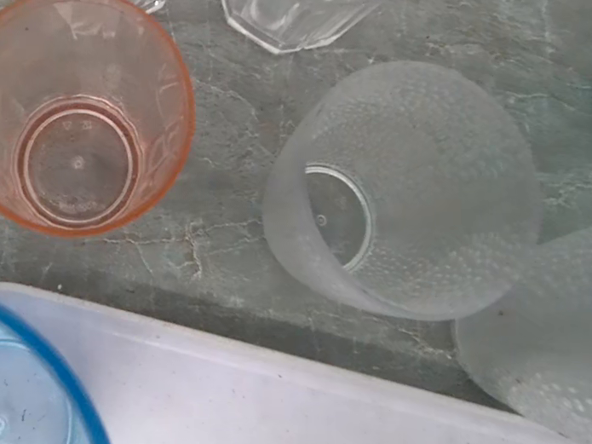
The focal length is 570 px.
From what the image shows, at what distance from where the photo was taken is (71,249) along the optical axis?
0.225 m

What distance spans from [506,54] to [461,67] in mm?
24

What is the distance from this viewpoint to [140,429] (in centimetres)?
22.4

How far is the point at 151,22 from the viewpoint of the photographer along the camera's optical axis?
17.0 centimetres

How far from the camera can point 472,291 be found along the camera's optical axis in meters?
0.199

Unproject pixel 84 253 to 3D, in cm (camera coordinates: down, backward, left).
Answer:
(1.3, -22.7, 8.7)

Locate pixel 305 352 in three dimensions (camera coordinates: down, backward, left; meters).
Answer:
(0.050, -0.254, 0.000)

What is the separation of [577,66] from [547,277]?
0.462 ft

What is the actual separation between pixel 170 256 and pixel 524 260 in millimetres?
122

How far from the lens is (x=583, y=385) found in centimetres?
20.5

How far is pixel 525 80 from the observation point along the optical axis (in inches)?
12.17

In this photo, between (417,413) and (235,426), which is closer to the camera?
(235,426)

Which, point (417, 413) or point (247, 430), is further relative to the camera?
point (417, 413)

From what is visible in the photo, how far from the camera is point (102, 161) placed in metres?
0.234

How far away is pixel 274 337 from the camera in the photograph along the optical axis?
0.822 feet

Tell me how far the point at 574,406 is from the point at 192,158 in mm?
150

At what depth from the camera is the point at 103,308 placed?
221mm

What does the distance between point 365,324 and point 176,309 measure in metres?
0.080

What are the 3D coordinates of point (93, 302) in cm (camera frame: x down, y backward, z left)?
(3.1, -22.1, 8.1)

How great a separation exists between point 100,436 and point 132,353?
0.449ft
